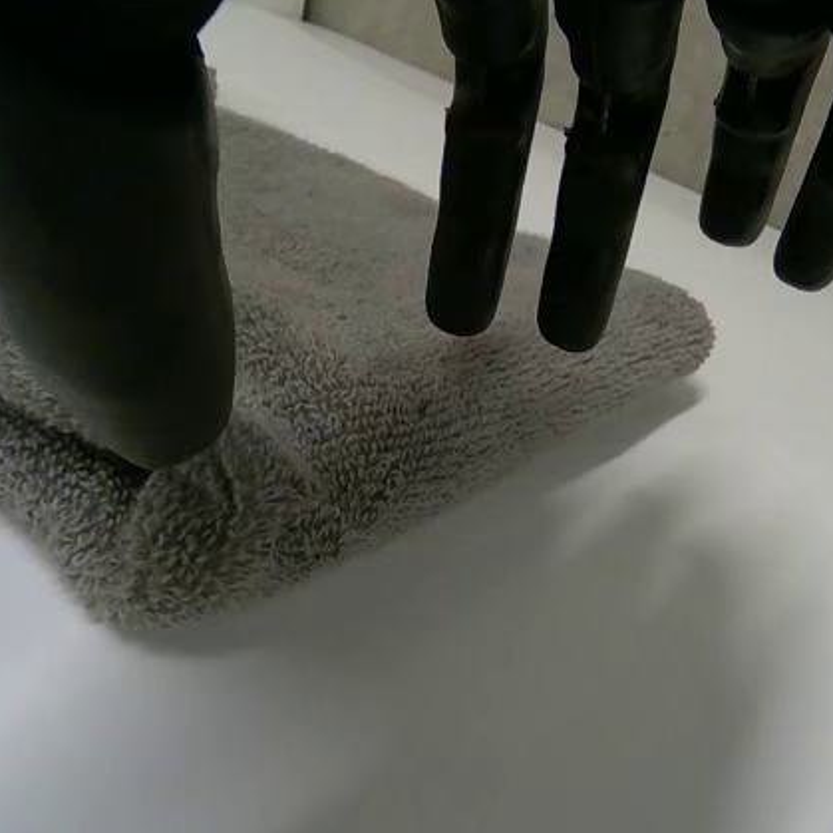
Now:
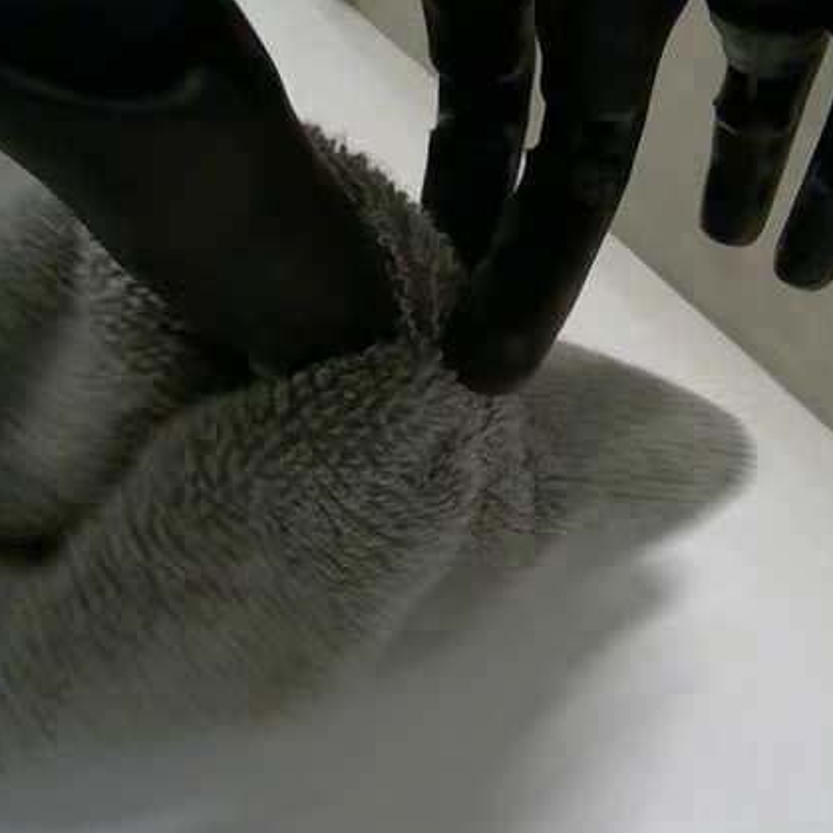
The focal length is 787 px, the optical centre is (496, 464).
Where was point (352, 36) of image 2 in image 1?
[334, 50]
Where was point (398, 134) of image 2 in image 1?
[415, 121]
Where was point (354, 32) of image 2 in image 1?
[333, 46]
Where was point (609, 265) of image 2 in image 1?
[654, 194]
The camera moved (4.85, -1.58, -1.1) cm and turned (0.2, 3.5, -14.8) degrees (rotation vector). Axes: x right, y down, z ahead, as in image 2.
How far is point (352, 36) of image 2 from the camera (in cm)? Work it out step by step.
In image 1: (334, 50)
Lens distortion: small
With the camera's turn undone = (334, 50) rotated by (-0.2, -3.5, 14.8) degrees = (397, 15)
Disparity in x = 397 - 352 = 45 px
Pixels from centre = 397 - 496 = -99 px
Depth = (focal length · move right - pixels from centre · move ahead) / disparity = (787 · 4.85 - (-99) · (-1.1)) / 45 = (3816.95 - 108.9) / 45 = 3708.05 / 45 = 82.4 cm
